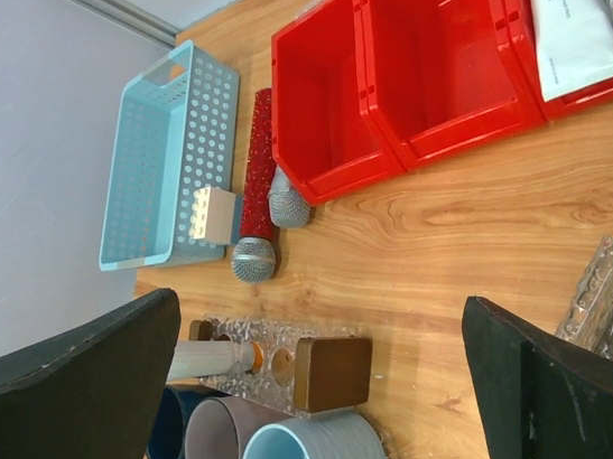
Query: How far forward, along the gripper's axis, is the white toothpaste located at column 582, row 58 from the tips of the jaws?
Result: Approximately 19.7 centimetres.
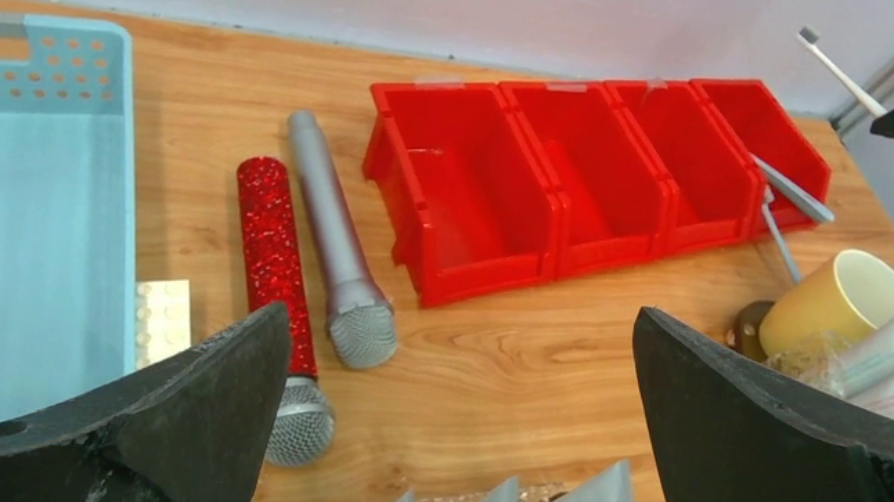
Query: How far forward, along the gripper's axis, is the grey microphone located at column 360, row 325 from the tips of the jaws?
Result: Approximately 13.3 centimetres.
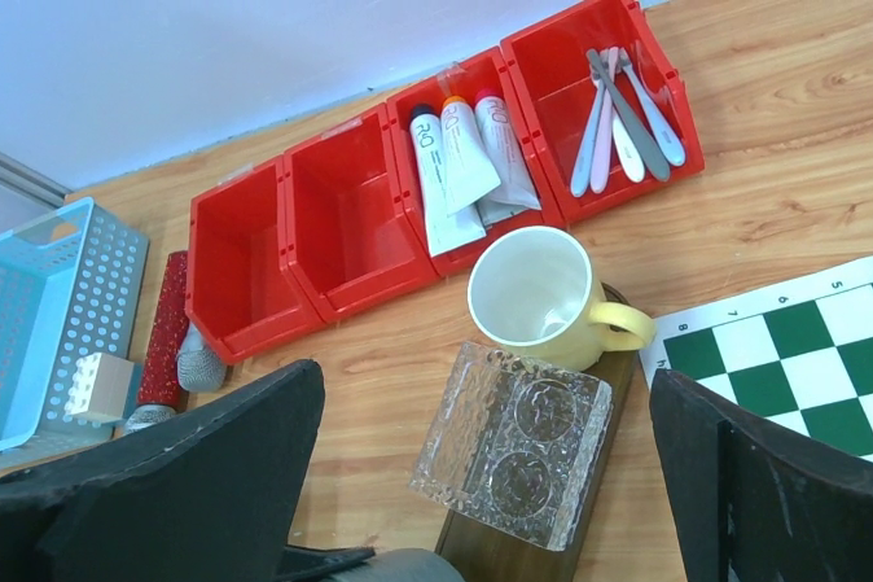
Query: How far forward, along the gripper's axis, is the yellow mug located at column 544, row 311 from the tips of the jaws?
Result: Approximately 18.6 centimetres.
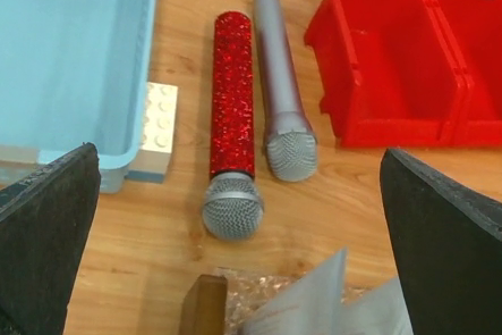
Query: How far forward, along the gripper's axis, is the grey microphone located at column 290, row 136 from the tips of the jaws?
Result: Approximately 16.6 centimetres.
